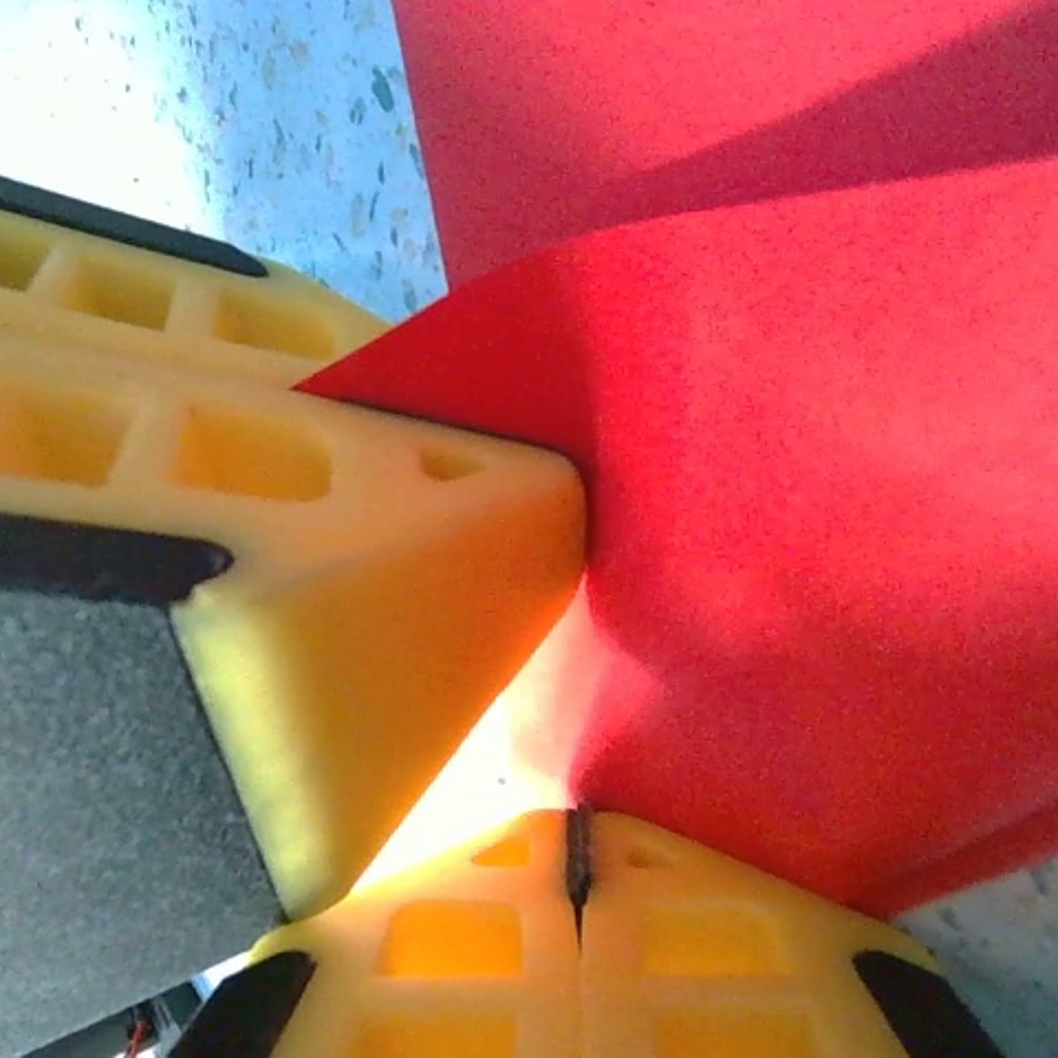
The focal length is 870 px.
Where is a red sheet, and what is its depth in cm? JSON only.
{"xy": [922, 441], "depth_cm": 5.5}
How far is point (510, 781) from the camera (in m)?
0.11
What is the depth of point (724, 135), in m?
0.06
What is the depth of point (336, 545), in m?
0.05
